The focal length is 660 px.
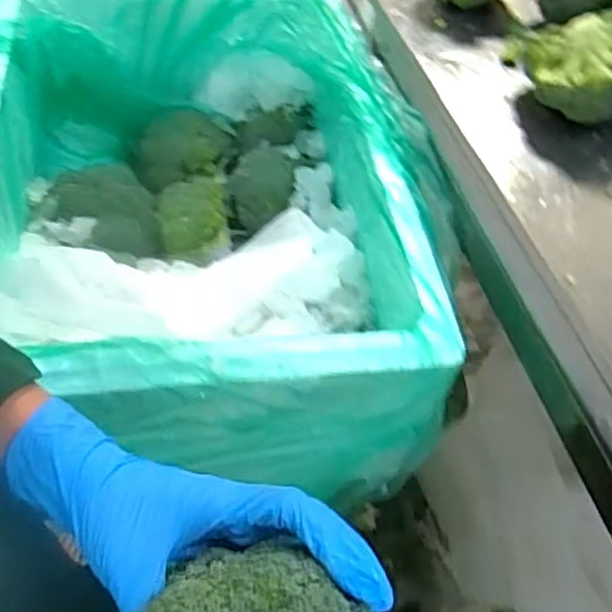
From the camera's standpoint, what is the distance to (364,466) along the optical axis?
25.15 inches

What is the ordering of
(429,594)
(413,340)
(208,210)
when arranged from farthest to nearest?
(429,594) > (208,210) > (413,340)

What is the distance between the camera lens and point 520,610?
85.1cm

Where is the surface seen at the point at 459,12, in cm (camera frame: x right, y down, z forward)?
(17.4, -33.2, 72.0)

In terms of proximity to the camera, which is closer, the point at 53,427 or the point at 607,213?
the point at 53,427

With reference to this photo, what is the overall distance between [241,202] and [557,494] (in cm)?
55.5

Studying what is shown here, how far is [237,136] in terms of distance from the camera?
0.82 metres

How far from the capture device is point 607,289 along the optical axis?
0.56 metres

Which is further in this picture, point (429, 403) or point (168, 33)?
point (168, 33)

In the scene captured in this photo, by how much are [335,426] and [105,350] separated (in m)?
0.21

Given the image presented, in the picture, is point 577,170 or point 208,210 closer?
point 577,170

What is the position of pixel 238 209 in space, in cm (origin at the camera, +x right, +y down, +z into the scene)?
(-8.3, -11.8, 79.5)

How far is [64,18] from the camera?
689 mm

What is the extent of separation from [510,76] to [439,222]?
0.620ft

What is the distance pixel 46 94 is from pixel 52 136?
7.1cm

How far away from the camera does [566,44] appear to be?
59.9 cm

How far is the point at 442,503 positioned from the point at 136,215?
60.5 centimetres

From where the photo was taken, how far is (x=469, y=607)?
2.923ft

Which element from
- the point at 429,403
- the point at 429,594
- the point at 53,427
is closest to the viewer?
the point at 53,427

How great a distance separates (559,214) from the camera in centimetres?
59.9

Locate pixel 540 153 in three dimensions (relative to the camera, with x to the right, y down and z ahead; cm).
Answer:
(22.9, -14.9, 63.4)

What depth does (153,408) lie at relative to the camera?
1.685ft

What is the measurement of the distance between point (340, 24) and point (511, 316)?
38.1cm
